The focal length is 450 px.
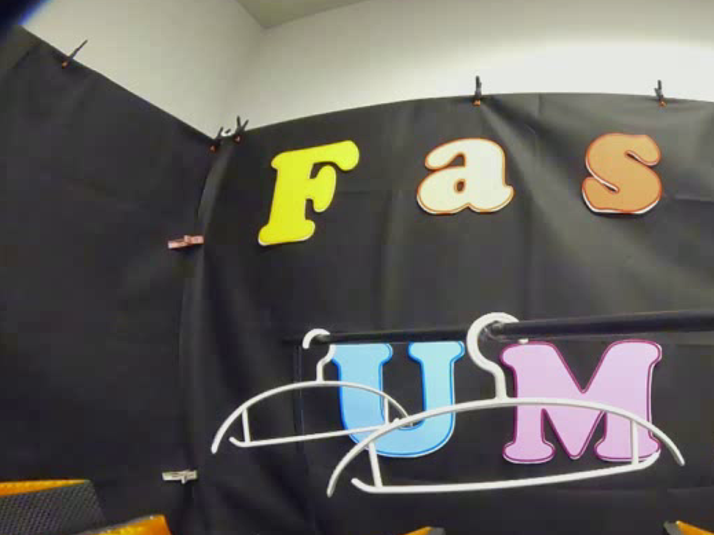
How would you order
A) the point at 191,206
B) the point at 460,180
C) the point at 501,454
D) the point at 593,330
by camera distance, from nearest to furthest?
the point at 593,330 < the point at 501,454 < the point at 460,180 < the point at 191,206

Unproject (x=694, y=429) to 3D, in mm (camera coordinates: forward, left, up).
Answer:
(628, -653, -369)

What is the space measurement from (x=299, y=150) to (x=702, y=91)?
46.12 inches

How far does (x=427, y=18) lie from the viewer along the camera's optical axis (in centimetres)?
156.9

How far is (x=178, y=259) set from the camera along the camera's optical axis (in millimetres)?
1209

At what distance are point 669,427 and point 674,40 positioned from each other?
160.6cm

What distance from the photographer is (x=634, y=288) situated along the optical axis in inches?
30.80

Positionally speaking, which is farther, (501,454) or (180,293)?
(180,293)

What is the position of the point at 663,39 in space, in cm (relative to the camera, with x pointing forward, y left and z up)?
(119.4, -100.4, 108.6)

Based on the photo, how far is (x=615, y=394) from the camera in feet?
2.355

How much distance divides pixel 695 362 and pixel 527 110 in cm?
82.2

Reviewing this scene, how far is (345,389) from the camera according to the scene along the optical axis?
0.974 m

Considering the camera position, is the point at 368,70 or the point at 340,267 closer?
the point at 340,267

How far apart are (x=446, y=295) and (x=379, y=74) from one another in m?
1.014

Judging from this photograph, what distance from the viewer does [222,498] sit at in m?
1.035

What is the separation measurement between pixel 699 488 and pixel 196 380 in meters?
1.272

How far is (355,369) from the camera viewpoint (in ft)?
3.198

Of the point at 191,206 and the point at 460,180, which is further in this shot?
the point at 191,206

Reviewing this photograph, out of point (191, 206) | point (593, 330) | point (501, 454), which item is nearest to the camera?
point (593, 330)

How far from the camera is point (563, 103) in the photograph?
3.296 ft

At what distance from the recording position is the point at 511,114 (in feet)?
3.438

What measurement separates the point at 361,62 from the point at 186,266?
1.003 meters

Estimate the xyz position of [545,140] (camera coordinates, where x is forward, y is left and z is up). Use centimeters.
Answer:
(98.4, -43.3, 37.1)
